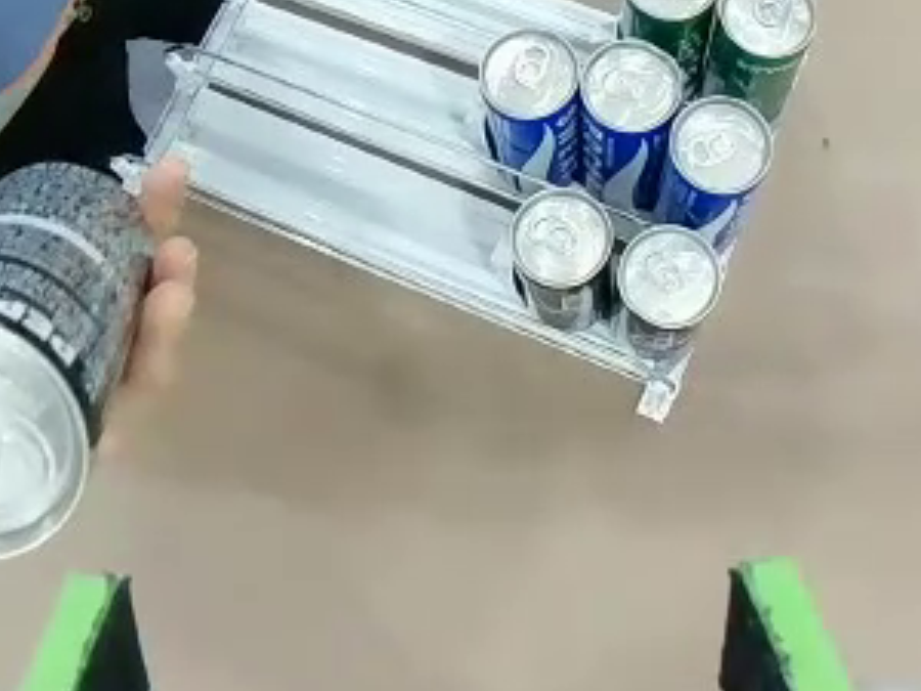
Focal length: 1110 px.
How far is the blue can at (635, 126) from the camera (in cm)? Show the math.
Physical size ≈ 4.4 cm
Opposite edges: (585, 114), (668, 135)
Size in the image = √((668 − 585)² + (135 − 114)²) = 86 px
Depth = focal length × physical size ÷ size in the image = 1110 × 4.4 ÷ 86 = 56.8 cm
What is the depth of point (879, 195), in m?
0.657
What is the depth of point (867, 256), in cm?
64.8
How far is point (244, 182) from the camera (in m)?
0.703
